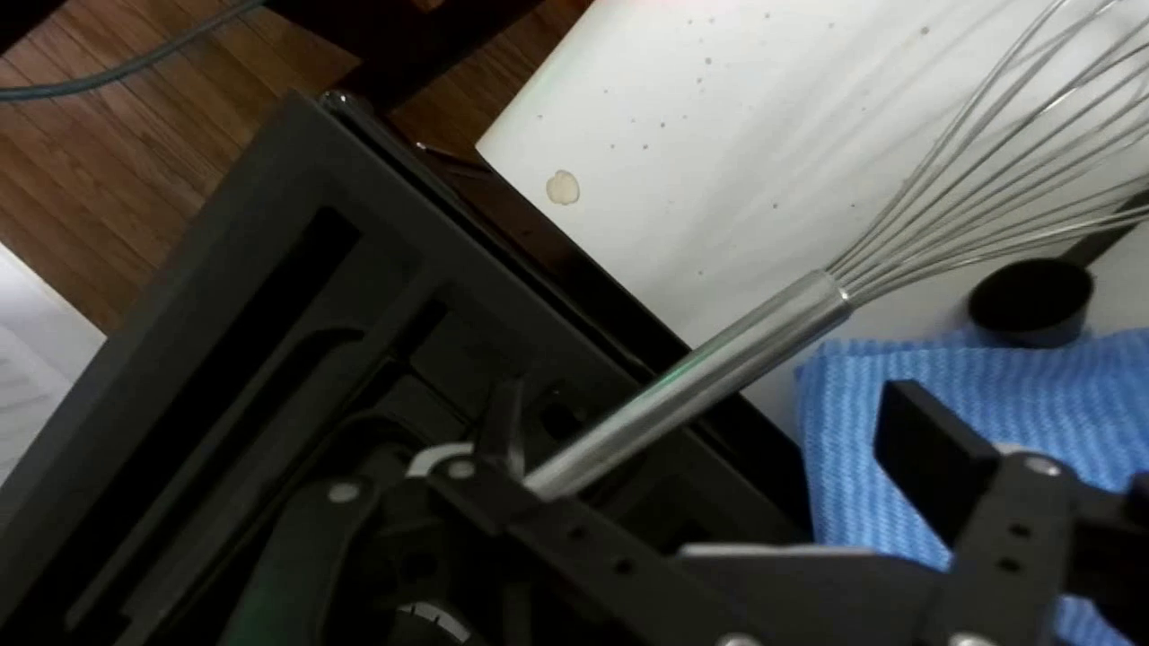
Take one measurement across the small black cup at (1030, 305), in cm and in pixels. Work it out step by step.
Real span ≈ 3.1 cm
Edge pixels: (1030, 258), (1030, 347)
Span in pixels = 347 − 258 = 89 px
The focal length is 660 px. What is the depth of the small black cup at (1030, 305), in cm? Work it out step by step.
Depth = focal length × real span ÷ span in pixels = 660 × 3.1 ÷ 89 = 23.0 cm
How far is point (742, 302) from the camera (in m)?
0.249
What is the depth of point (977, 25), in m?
0.222
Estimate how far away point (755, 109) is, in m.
0.236
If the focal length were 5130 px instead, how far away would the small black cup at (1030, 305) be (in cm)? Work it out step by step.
Depth = focal length × real span ÷ span in pixels = 5130 × 3.1 ÷ 89 = 178.7 cm
